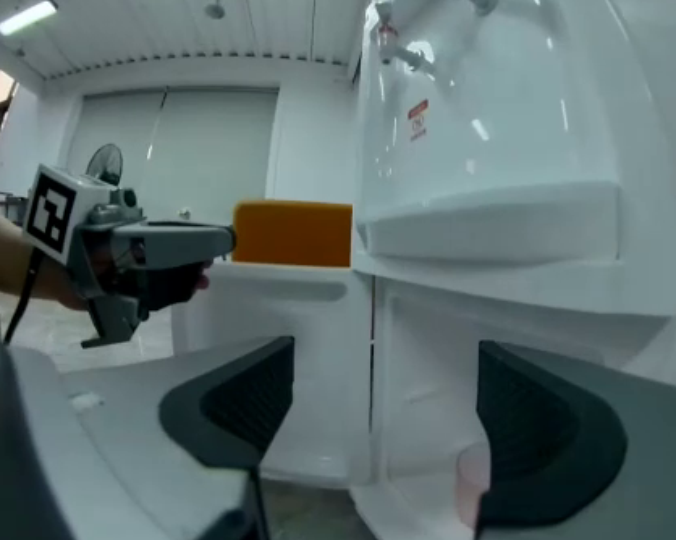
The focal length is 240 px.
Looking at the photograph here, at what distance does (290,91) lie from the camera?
273.4cm

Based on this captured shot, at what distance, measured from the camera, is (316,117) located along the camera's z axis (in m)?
2.779

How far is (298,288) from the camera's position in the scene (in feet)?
1.126

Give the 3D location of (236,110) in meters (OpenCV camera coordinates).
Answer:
(-1.498, -2.130, 2.937)

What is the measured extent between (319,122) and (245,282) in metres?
3.078

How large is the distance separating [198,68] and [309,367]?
13.593 ft

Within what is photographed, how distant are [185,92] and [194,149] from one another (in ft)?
3.222

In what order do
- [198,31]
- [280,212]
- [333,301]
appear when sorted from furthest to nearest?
[198,31], [280,212], [333,301]

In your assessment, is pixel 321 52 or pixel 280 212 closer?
pixel 280 212

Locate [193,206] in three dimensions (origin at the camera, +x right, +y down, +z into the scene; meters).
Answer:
(-1.929, -0.765, 3.030)

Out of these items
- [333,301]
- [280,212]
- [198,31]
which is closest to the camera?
[333,301]

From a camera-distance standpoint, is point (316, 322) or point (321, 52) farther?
point (321, 52)

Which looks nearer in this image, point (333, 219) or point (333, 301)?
point (333, 301)

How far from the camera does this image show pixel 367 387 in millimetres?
354

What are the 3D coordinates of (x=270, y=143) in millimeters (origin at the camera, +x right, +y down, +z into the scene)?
(-878, -1527, 2787)

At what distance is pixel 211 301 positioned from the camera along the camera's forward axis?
354 mm

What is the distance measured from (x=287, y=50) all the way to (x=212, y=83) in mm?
1162

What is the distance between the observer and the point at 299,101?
275.4cm

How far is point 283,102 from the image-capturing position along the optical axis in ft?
9.009

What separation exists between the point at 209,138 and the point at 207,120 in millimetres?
285

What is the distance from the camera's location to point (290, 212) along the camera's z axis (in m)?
0.648

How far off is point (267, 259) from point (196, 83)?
3.759m

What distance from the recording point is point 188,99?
9.392 ft
